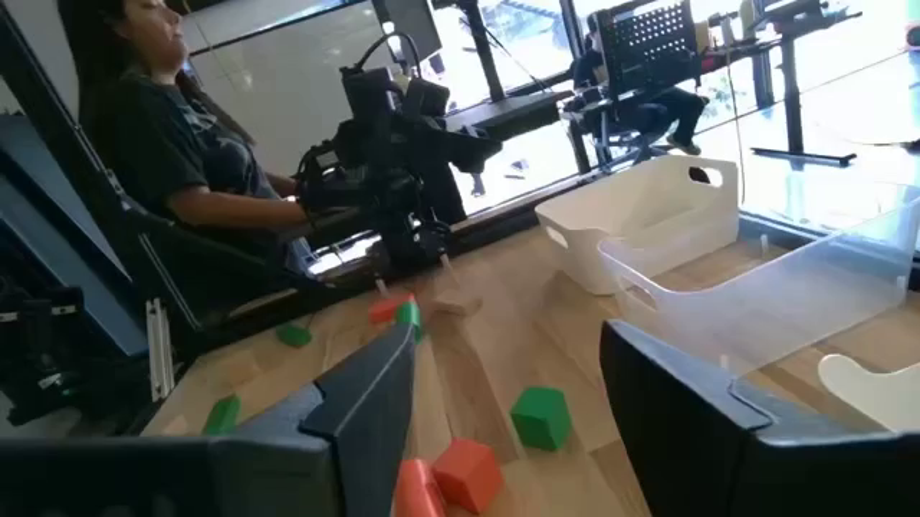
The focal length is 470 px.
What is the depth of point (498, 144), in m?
0.578
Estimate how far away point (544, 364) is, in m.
0.419
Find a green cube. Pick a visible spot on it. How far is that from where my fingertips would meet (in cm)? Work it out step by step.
Where the fingertips would meet: pixel (512, 338), depth ≈ 10.9 cm
Green cube: pixel (541, 418), depth ≈ 31.5 cm
Forward = object depth - fingertip depth = 31.5 - 10.9 = 20.6 cm
Right of the fingertips ≈ 3.9 cm
Down from the fingertips ≈ 8.9 cm
Total distance = √(forward² + right² + down²) = √(20.6² + 3.9² + 8.9²) = 22.8 cm
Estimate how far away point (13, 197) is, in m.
2.321
